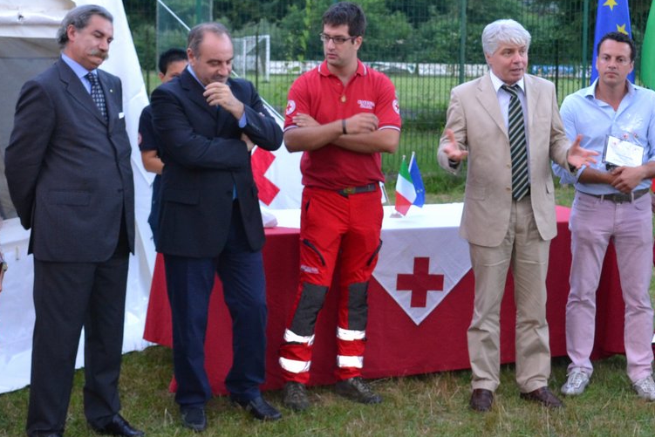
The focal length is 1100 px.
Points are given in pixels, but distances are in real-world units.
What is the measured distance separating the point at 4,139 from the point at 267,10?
8.55 m

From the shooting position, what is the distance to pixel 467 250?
18.8ft

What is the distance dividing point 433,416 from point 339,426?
46 cm

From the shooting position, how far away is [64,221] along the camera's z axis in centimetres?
447

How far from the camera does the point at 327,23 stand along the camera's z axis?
5050 millimetres

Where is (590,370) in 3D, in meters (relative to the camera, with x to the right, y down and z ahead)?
(1.33, 0.77, 5.52)

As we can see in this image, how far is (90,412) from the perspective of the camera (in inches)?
195

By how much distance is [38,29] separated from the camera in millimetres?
5862

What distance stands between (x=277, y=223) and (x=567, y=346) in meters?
1.62

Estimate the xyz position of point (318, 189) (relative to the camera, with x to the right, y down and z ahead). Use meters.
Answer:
(-0.04, -0.13, 5.14)

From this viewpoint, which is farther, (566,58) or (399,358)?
(566,58)

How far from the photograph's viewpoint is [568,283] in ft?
19.4

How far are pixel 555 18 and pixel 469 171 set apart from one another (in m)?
9.92

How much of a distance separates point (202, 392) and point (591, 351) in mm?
2064

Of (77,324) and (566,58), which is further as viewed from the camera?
(566,58)

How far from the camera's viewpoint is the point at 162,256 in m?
5.64

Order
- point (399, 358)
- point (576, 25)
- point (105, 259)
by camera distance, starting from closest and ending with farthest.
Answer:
point (105, 259) → point (399, 358) → point (576, 25)

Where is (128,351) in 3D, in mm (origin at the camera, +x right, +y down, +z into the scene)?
(-1104, 742, 6260)

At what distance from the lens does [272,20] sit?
14.8m

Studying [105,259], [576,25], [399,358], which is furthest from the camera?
[576,25]

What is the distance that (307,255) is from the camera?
5184 millimetres

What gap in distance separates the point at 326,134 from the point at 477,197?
30.7 inches
